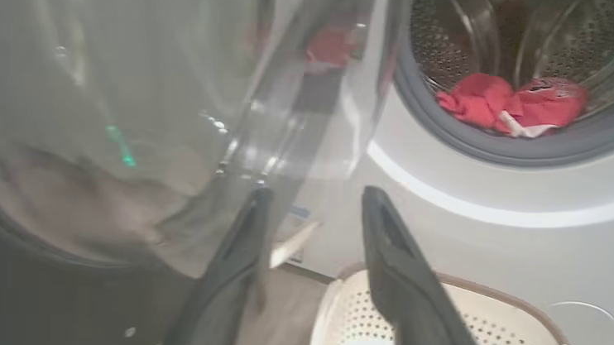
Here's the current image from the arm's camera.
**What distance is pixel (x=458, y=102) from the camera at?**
~56.6 centimeters.

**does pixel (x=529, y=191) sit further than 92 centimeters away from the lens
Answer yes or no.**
No.

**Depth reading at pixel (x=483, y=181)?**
~53.4 centimeters.

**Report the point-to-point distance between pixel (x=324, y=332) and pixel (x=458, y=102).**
~36.0 centimeters.

